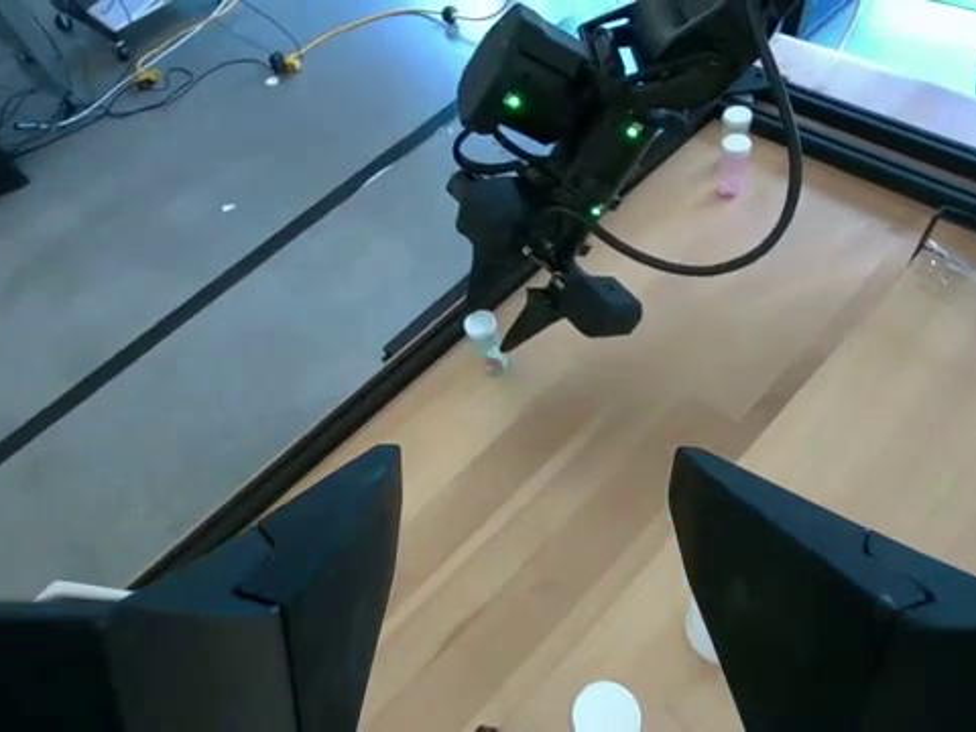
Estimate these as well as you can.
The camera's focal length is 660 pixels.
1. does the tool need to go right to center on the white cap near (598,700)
yes
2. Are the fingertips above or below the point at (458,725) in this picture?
above
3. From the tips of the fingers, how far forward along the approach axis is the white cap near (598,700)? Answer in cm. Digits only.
10.1
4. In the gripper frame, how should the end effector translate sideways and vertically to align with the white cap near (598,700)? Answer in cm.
right by 3.8; down by 15.3
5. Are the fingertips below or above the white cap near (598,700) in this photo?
above
